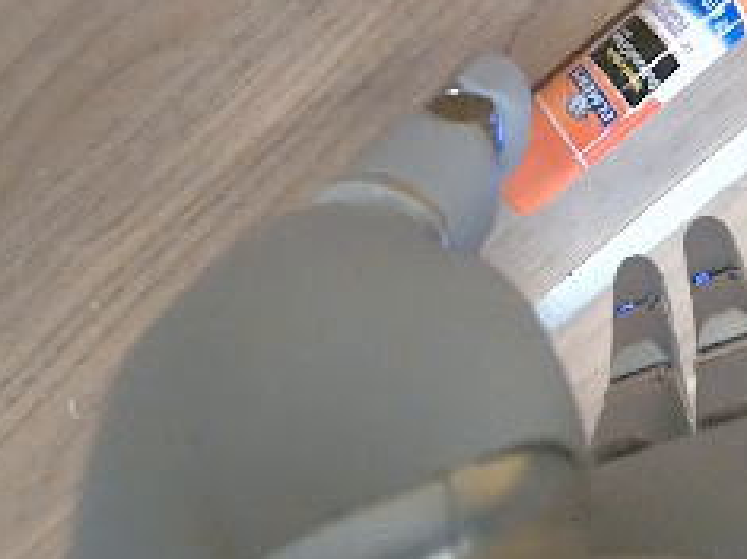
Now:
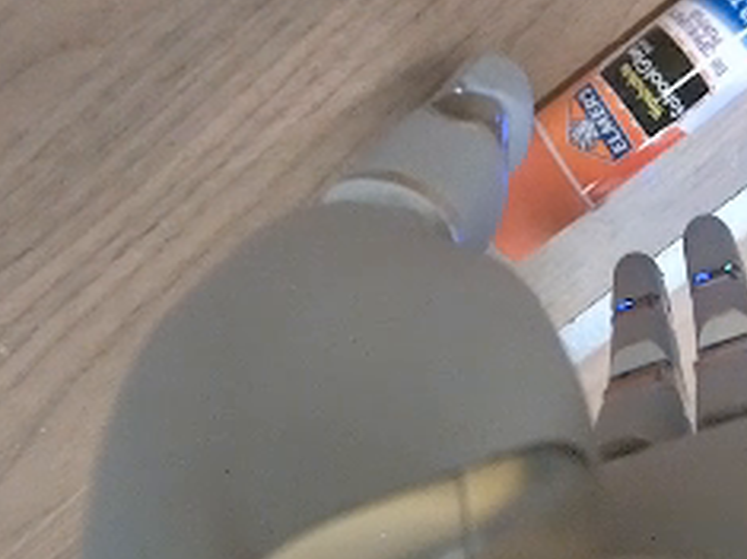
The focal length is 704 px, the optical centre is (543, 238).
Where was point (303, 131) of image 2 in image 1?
[345, 112]
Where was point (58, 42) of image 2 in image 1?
[152, 44]
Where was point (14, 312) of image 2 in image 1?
[106, 273]
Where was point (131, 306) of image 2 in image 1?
[202, 266]
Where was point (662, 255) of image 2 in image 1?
[650, 228]
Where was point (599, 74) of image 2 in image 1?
[588, 56]
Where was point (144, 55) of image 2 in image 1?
[220, 52]
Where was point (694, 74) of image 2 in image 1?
[667, 54]
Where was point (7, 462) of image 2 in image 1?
[94, 407]
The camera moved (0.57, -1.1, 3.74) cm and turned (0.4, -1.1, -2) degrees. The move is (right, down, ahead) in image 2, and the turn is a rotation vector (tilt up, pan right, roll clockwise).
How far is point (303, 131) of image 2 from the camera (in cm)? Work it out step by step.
Match in image 1: (345, 112)
Lens distortion: small, but non-square pixels can throw off triangulation
Depth by eye ≈ 17.6 cm
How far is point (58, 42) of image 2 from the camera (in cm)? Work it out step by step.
Match in image 1: (152, 44)
Lens distortion: small, but non-square pixels can throw off triangulation
Depth by eye ≈ 15.0 cm
